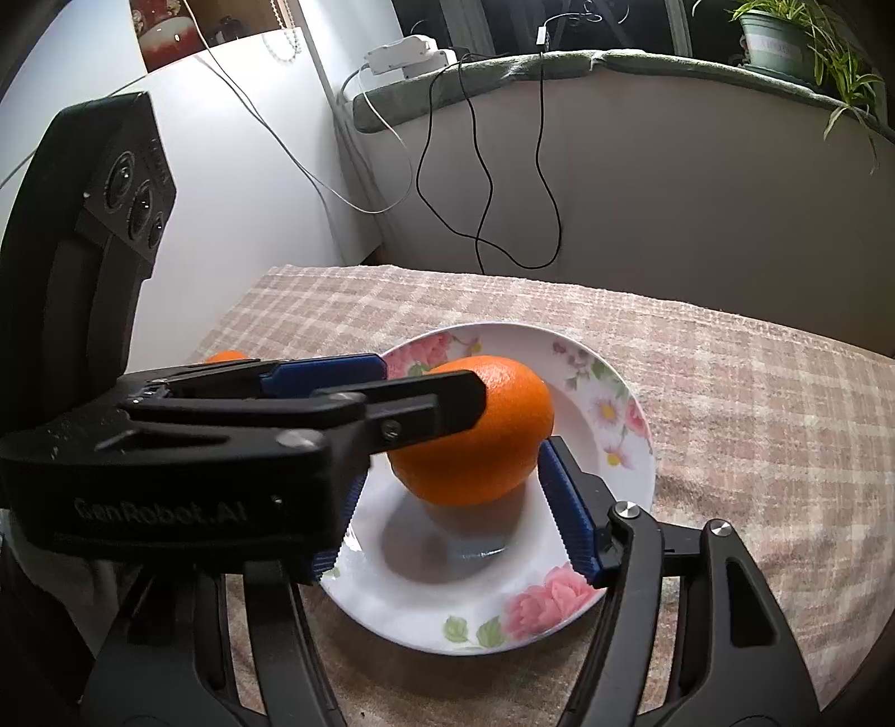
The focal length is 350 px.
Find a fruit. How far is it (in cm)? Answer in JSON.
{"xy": [476, 465], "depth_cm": 12.5}
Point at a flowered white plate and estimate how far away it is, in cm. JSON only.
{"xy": [483, 579], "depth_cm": 13.1}
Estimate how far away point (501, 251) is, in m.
0.581
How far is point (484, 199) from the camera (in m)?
0.516
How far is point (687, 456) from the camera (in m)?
0.148
